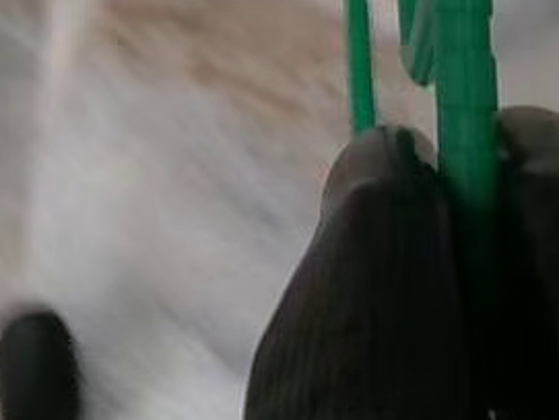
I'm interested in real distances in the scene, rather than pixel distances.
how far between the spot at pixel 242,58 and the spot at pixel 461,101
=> Approximately 60.3 cm.
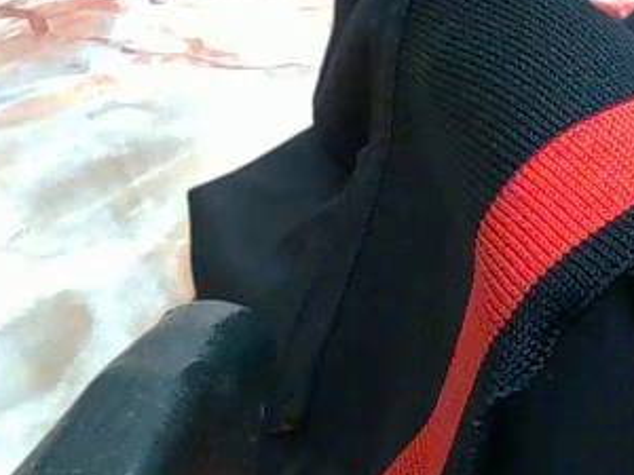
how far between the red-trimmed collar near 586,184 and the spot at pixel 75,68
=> Approximately 47.8 cm.
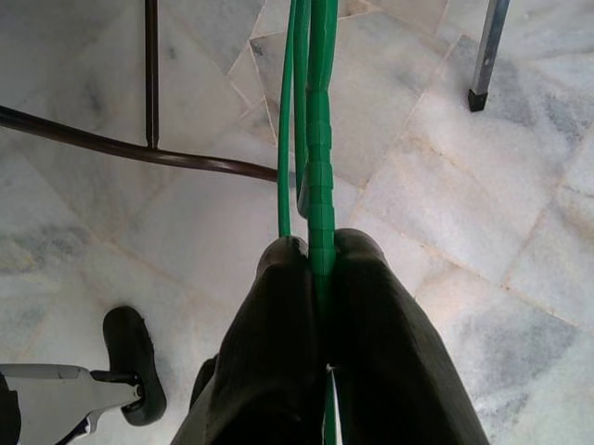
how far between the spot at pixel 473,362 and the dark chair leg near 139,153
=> Approximately 61.2 cm.
